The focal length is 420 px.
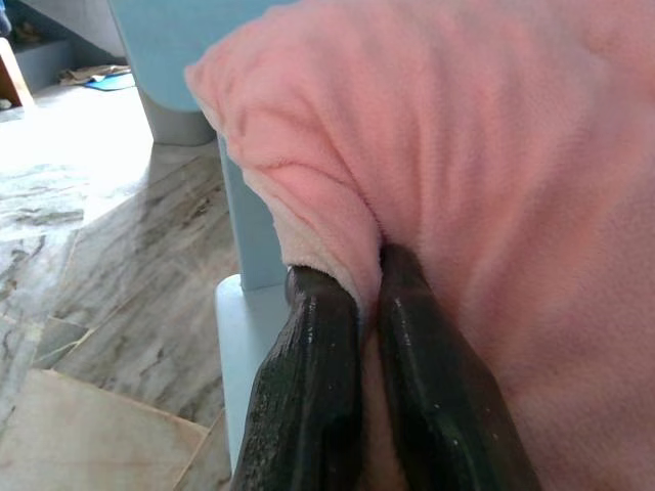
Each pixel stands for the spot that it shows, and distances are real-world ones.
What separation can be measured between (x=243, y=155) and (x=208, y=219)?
1057 mm

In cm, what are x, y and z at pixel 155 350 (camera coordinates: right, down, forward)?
(-32.5, 19.1, 76.1)

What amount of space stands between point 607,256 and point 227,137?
107 millimetres

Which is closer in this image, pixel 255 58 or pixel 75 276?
pixel 255 58

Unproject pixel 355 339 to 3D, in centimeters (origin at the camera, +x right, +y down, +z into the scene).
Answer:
(0.4, 1.5, 6.9)

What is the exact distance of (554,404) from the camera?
0.236ft

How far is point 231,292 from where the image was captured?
1.421 ft

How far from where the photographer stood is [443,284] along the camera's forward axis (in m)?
0.090

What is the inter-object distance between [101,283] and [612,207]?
1003 millimetres

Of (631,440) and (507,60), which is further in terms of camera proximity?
(507,60)

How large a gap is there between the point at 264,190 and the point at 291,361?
0.052 metres

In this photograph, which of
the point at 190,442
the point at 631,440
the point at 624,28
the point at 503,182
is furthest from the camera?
the point at 190,442

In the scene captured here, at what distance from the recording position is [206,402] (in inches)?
26.54

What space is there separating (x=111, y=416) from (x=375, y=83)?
73.1 centimetres

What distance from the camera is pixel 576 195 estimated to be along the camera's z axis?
85 mm

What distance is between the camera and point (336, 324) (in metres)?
0.069

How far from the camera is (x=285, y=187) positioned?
0.097 metres

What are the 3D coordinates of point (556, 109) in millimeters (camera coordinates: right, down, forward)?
(50, -31, 93)

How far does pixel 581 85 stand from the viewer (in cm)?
9.6

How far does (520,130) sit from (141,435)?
2.312 feet

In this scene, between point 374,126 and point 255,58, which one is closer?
point 374,126

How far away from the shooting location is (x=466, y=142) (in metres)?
0.094

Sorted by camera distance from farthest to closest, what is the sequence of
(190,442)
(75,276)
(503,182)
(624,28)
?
1. (75,276)
2. (190,442)
3. (624,28)
4. (503,182)
